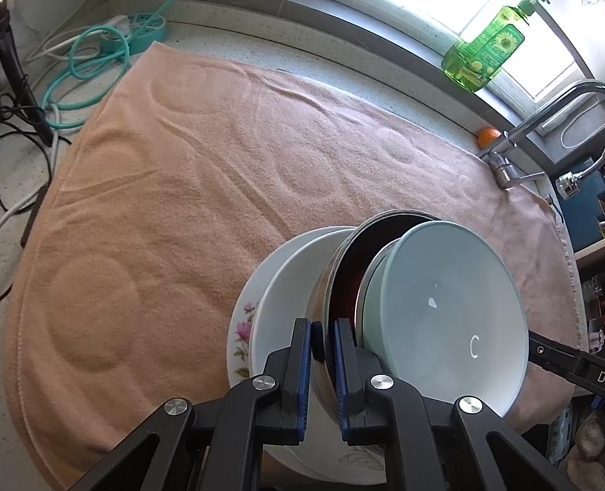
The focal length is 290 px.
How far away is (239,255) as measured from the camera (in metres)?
0.220

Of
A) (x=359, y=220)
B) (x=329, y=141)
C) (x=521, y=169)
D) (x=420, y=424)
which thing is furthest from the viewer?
(x=521, y=169)

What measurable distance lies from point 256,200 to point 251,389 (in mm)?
187

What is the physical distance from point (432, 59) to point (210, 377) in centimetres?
62.8

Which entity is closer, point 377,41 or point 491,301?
point 491,301

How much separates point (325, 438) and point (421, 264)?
4.83 inches

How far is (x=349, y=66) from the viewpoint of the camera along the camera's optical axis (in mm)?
460

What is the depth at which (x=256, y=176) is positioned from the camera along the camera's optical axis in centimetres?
25.2

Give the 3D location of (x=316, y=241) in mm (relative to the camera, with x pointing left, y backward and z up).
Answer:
(-9, -185, 3)

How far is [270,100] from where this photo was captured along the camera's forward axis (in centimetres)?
30.3

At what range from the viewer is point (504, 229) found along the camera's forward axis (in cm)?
37.4

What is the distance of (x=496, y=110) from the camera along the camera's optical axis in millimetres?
485

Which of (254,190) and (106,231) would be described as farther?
(254,190)

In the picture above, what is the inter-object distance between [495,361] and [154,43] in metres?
0.473

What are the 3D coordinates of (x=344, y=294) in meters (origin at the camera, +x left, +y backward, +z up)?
(-0.019, -0.126, -0.022)

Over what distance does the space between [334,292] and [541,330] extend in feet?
1.433

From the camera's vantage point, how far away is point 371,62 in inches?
17.48

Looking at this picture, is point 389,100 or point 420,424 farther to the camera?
point 389,100

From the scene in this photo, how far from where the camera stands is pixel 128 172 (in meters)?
0.212

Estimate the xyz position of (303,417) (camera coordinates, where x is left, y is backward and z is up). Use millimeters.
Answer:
(0, -67, -46)

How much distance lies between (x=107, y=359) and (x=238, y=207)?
161mm

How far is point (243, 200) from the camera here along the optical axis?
0.783ft

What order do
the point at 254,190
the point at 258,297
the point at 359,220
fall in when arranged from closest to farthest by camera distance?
the point at 258,297 → the point at 254,190 → the point at 359,220
